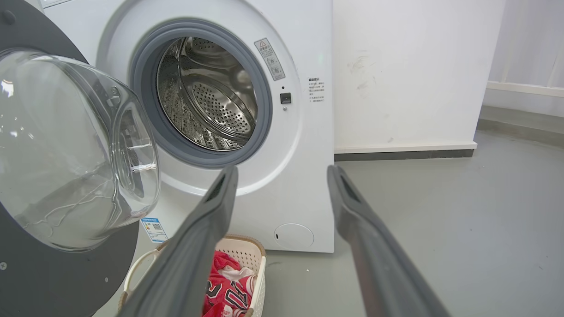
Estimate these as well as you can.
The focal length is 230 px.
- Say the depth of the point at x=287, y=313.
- 55.6 cm
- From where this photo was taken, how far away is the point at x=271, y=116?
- 50.9 cm
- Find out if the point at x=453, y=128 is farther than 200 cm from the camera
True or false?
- false
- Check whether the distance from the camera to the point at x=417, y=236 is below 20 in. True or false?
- false
